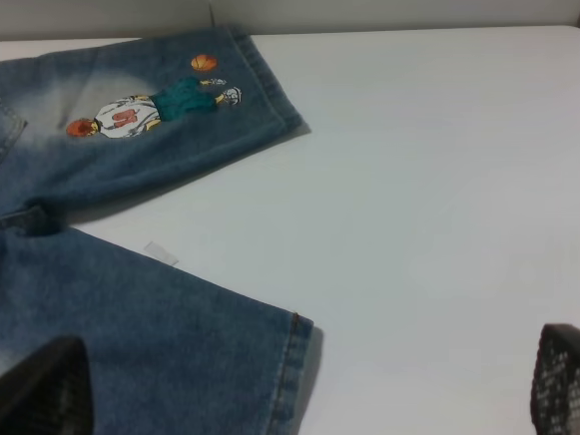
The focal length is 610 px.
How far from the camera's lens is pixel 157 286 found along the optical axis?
0.451 meters

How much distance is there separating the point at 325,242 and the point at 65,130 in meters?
0.277

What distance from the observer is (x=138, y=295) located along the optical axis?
446 mm

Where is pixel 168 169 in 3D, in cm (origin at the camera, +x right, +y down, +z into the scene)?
(-10.7, -4.3, 53.7)

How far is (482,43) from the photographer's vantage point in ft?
2.183

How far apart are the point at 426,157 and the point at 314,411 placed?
261 millimetres

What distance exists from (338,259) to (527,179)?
188mm

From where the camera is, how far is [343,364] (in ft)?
1.355

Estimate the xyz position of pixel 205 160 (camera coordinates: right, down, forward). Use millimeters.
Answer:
(-76, -52, 545)

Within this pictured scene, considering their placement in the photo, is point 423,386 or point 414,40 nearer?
point 423,386

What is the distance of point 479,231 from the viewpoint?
48.9cm

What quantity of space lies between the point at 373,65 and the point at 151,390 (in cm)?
40.8

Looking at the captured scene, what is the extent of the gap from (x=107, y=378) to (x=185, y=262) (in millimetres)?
106

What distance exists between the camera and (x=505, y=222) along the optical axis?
0.495 metres

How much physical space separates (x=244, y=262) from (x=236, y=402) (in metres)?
0.117

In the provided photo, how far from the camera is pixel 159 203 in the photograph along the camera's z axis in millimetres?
517

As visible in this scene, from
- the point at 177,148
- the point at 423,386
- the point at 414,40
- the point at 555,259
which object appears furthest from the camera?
the point at 414,40

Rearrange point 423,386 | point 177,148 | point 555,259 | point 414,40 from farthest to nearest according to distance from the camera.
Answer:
point 414,40
point 177,148
point 555,259
point 423,386

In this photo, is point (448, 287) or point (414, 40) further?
point (414, 40)

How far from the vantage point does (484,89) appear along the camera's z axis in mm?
612

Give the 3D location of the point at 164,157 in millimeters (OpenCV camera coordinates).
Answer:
(-114, -55, 551)

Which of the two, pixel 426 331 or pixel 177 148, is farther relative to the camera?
pixel 177 148

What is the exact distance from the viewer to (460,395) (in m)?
0.397
